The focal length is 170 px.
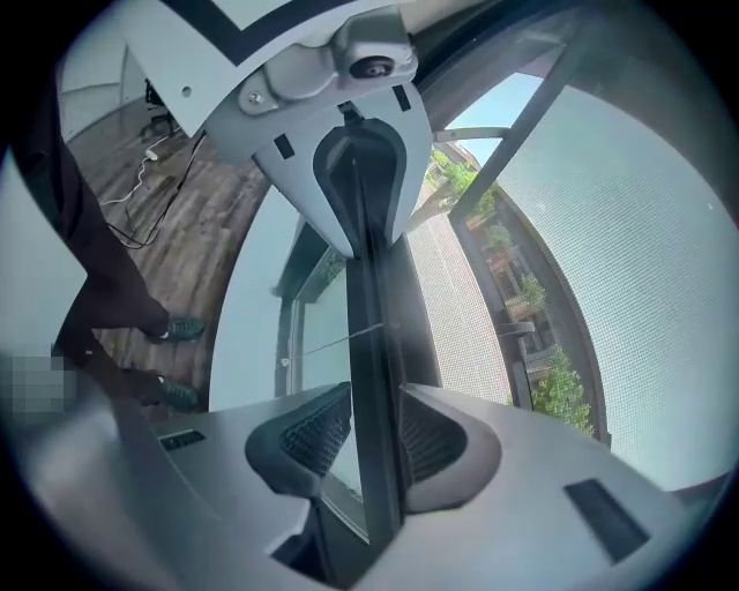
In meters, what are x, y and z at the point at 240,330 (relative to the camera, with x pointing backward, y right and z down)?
(-0.725, -0.646, 0.149)

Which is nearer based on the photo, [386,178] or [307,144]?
[307,144]

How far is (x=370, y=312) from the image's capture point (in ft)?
0.415

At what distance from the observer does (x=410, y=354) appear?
0.374 ft

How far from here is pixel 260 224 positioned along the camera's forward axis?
3.260 ft

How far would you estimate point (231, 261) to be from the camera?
0.874m

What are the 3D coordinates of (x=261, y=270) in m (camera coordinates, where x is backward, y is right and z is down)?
(-0.892, -0.640, -0.169)

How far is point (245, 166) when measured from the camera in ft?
3.815

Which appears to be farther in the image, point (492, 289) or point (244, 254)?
point (244, 254)

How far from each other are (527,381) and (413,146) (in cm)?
42.8

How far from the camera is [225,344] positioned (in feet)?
2.164

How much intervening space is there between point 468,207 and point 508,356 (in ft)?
1.323

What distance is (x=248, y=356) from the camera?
70.8 cm

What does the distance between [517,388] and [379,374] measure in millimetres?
359

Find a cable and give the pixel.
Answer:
(148,158)

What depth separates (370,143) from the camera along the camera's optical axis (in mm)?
83

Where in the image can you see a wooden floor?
(169,185)

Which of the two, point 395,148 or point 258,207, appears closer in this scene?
point 395,148

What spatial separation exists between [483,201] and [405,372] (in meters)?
0.506
